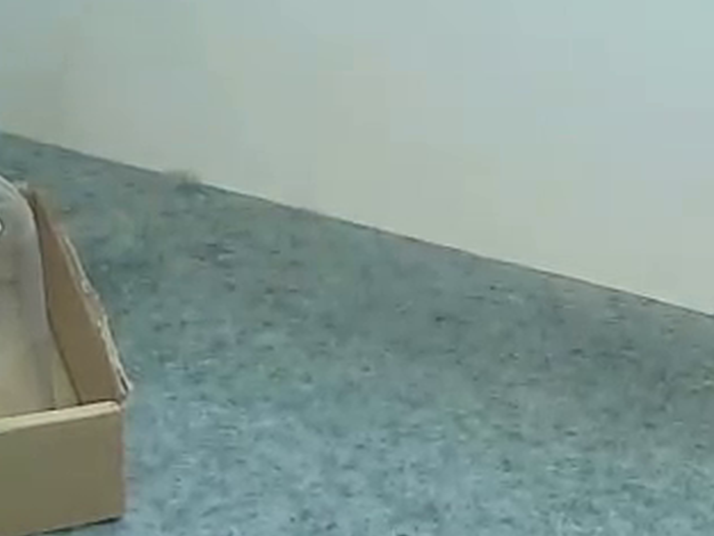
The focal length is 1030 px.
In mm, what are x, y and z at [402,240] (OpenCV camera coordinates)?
(21, -13, 486)

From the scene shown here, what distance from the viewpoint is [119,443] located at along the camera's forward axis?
0.293 m

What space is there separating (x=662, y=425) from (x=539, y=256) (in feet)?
0.406

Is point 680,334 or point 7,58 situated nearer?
point 680,334

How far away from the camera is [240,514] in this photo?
0.312 meters

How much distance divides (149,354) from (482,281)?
15.1 centimetres

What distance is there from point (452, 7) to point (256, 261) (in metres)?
0.136

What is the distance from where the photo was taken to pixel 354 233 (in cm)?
48.6

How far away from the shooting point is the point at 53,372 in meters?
0.368

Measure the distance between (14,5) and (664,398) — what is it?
35.5cm

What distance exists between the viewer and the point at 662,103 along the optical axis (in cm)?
42.4

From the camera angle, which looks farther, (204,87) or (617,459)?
(204,87)

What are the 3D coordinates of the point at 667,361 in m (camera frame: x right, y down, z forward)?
(0.127, 0.038, 0.409)

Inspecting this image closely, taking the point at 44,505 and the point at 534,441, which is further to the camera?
the point at 534,441

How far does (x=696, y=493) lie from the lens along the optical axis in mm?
335

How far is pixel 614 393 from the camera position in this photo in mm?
385

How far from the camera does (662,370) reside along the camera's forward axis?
1.317 ft
